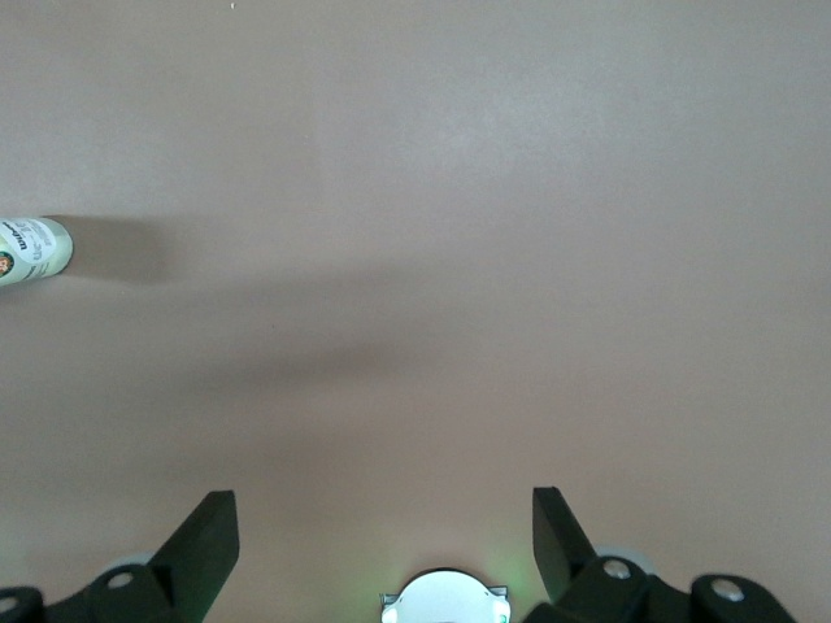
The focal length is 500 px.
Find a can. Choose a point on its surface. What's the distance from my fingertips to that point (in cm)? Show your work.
Where the fingertips would meet: pixel (385, 496), depth ~ 16.4 cm
Can: pixel (35, 245), depth ~ 54.7 cm
Forward = object depth - fingertip depth = 54.7 - 16.4 = 38.3 cm
Right of the fingertips ~ -41.1 cm
Down from the fingertips ~ -13.4 cm
Total distance = sqrt(forward**2 + right**2 + down**2) = sqrt(38.3**2 + (-41.1)**2 + (-13.4)**2) = 57.8 cm
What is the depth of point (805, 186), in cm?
58.9
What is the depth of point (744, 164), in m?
0.585
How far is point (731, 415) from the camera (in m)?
0.663
